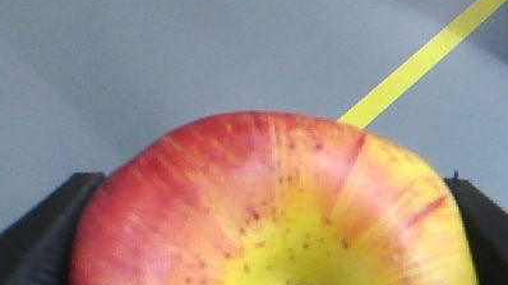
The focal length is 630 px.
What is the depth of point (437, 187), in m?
0.105
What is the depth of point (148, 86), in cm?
145.2
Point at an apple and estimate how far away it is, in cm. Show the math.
Position in the image: (273, 251)
Edges: (73, 251), (469, 251)
Apparent span = 469 - 73 = 396 px
Actual span ≈ 6.0 cm
Distance = focal length · actual span / apparent span = 630 · 6.0 / 396 = 9.5 cm
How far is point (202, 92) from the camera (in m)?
1.430
